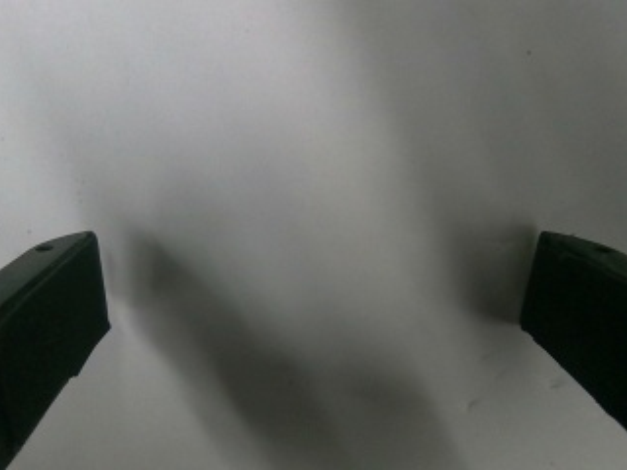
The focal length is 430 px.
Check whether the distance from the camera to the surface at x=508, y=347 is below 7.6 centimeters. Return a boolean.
False
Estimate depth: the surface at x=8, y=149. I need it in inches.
3.6 inches
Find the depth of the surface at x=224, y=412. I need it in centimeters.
10.7 centimeters
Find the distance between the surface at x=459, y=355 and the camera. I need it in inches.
4.1 inches
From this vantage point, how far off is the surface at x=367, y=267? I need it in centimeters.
9.9 centimeters
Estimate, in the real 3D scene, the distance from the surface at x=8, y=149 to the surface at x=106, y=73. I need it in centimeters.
3.0 centimeters
